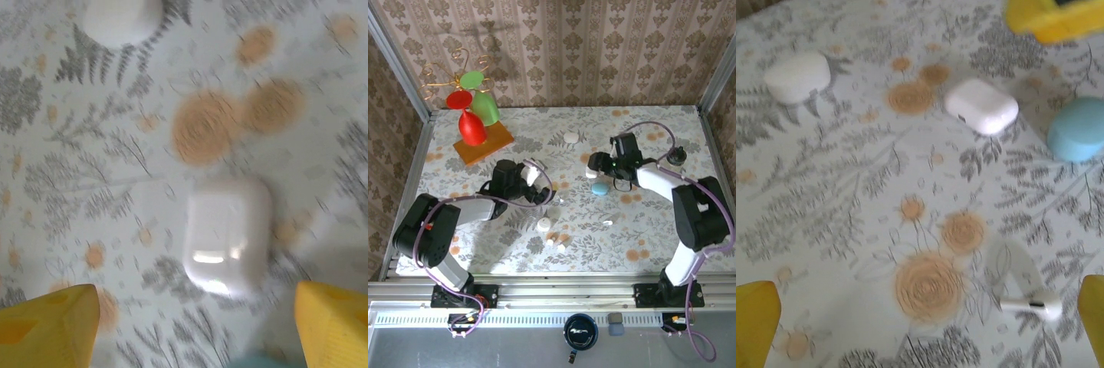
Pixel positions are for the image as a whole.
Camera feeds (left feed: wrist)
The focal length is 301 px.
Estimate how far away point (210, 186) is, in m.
0.15
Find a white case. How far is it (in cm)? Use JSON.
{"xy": [227, 234], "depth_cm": 14.3}
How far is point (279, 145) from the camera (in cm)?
15.8
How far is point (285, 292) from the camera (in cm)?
14.8
